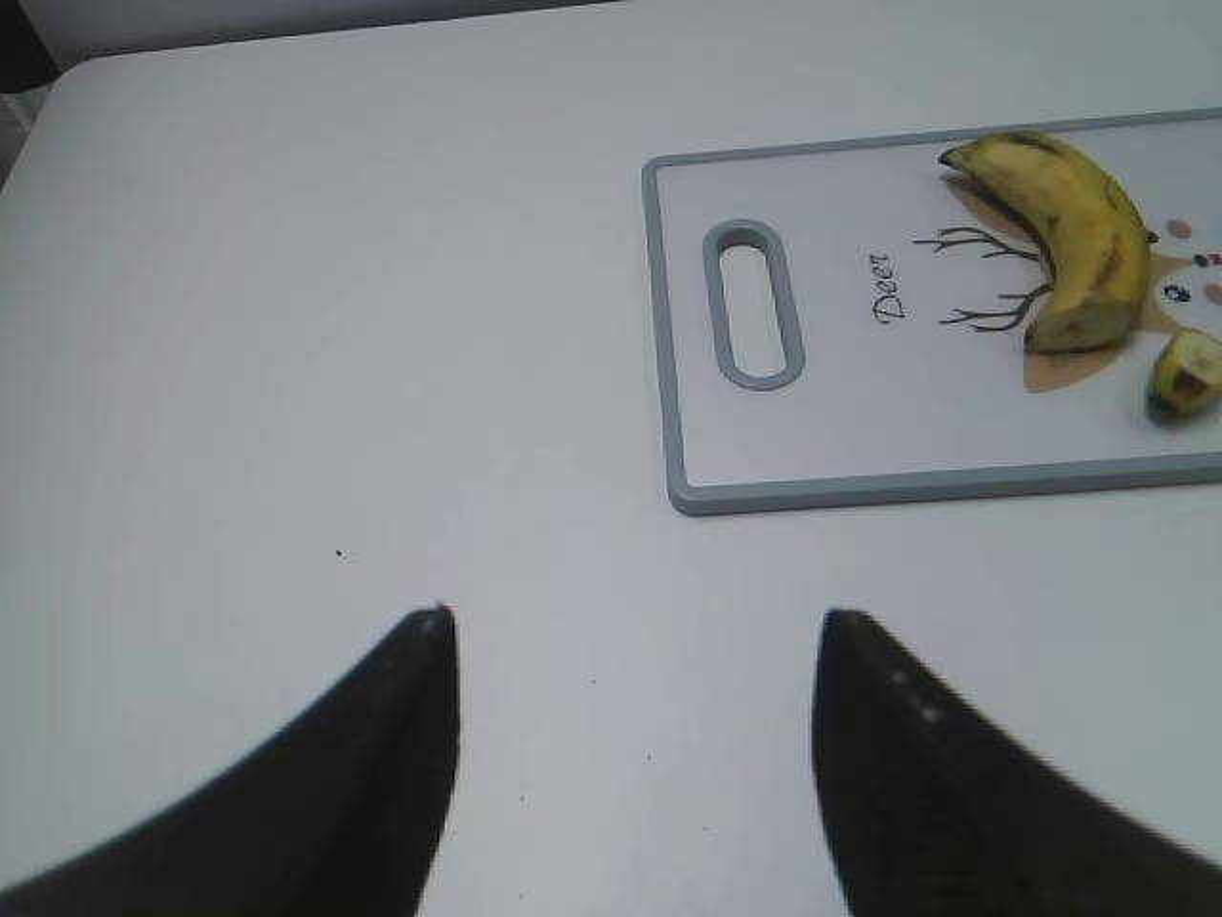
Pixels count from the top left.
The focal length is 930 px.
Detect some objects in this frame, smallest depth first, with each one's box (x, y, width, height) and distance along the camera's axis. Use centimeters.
- banana piece: [1148, 329, 74, 93], 37.0 cm
- banana piece: [939, 132, 210, 221], 40.8 cm
- gray cutting board: [643, 109, 579, 405], 40.9 cm

